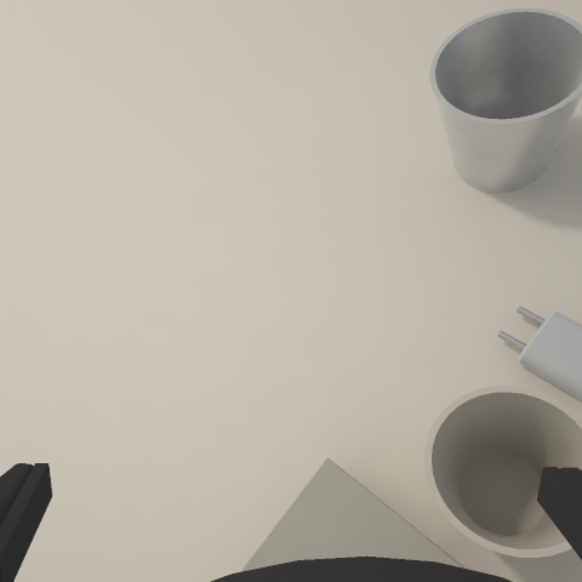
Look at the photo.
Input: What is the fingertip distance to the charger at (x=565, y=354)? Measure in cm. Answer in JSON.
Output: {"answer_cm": 28.4}
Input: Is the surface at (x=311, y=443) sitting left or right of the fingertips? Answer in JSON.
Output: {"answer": "right"}
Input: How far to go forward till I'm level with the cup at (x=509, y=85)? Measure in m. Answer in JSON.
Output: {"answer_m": 0.328}
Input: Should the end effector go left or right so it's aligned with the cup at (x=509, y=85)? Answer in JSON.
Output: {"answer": "right"}
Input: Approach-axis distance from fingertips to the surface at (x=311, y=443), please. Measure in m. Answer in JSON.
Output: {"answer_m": 0.234}
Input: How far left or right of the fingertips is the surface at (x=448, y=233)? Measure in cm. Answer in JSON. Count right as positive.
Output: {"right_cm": 13.3}
